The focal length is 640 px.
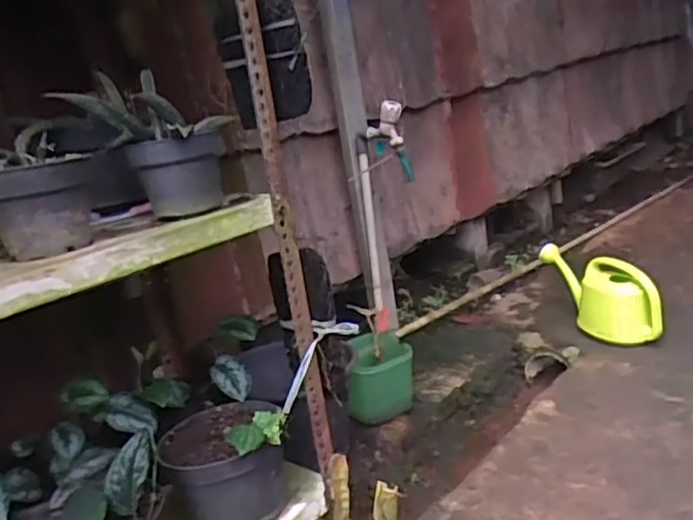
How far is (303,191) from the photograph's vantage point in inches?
59.20

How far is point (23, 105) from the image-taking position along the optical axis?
907 millimetres

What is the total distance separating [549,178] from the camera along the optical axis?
2.621 meters

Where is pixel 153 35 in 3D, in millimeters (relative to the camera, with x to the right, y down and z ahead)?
(-300, -349, 996)

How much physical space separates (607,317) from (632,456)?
513 millimetres

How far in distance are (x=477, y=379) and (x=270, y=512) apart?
0.874 m

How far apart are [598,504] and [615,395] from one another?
37.2 cm

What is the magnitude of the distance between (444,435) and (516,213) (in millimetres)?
1171

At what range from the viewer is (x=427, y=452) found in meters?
1.414

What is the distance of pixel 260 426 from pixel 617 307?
112.5 cm

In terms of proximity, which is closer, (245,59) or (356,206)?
(245,59)

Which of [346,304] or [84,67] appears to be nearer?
[84,67]

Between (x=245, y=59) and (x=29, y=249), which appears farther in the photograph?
(x=245, y=59)

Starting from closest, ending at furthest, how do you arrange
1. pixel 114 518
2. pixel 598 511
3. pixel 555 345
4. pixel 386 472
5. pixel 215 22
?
pixel 114 518 → pixel 215 22 → pixel 598 511 → pixel 386 472 → pixel 555 345

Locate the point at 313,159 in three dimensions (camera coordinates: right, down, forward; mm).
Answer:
(-76, -232, 1461)

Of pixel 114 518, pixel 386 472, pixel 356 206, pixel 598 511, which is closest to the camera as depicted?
pixel 114 518

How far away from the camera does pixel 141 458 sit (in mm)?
774

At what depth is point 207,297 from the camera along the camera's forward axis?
1385 mm

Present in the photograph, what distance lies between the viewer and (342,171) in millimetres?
1518

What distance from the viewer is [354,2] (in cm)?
140.2

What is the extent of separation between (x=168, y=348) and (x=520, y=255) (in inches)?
63.84

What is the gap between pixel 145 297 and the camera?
1.152 m

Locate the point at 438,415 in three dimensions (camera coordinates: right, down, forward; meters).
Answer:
(0.215, 0.363, 1.477)
